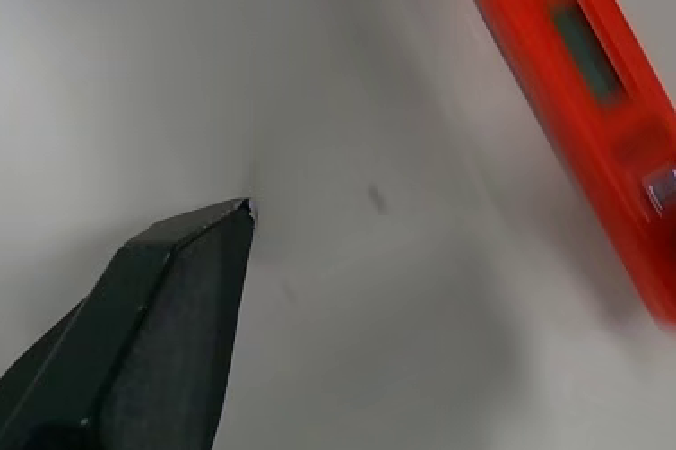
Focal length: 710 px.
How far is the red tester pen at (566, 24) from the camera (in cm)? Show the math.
Real span ≈ 1.7 cm
Endpoints: (506, 58), (612, 0)
Span in pixels = √((612 - 506)² + (58 - 0)²) = 121 px
Distance = focal length × real span / span in pixels = 710 × 1.7 / 121 = 10.0 cm
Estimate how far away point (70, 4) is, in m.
0.10
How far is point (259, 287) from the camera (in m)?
0.10
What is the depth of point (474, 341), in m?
0.11
